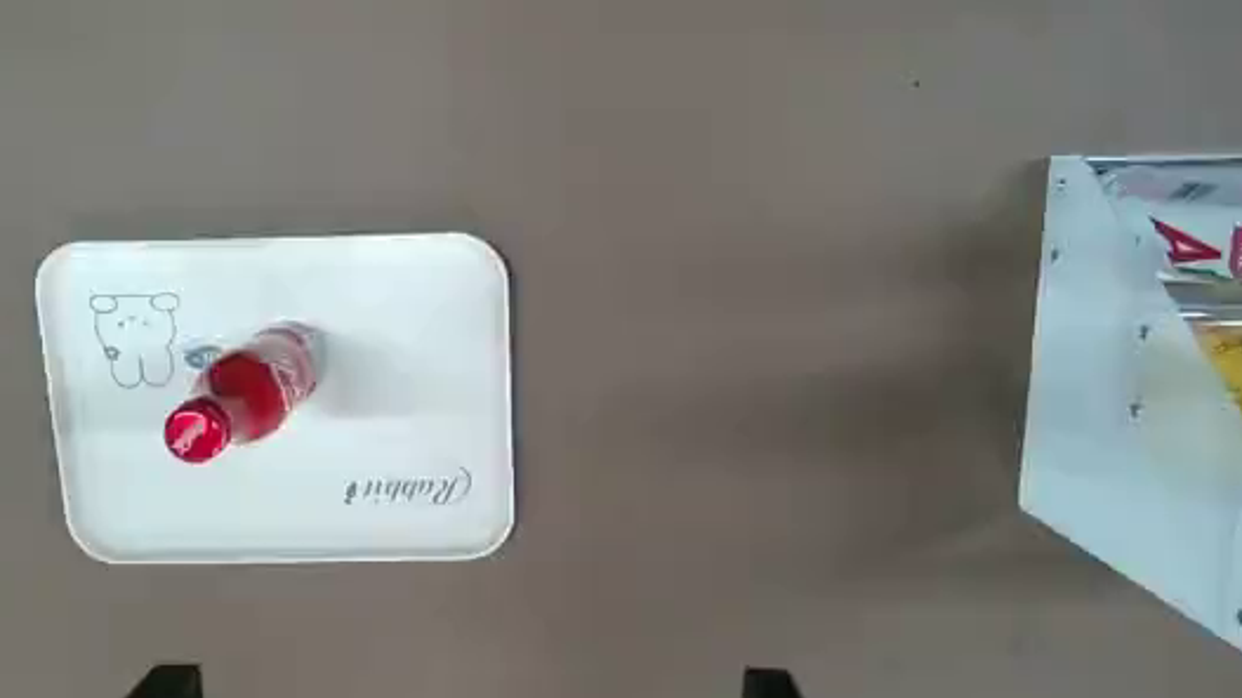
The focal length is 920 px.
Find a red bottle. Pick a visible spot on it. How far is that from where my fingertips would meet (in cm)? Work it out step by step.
Where the fingertips would meet: at (478, 682), depth ≈ 15.6 cm
Red bottle: at (253, 385), depth ≈ 48.1 cm
Ahead = object depth − fingertip depth = 48.1 − 15.6 = 32.5 cm
Right of the fingertips ≈ -13.6 cm
Down from the fingertips ≈ -5.1 cm
Straight-line distance = √(ahead² + right² + down²) = √(32.5² + (-13.6)² + (-5.1)²) = 35.6 cm
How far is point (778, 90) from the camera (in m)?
0.572
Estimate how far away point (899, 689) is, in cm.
66.1
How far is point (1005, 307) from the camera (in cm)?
60.2
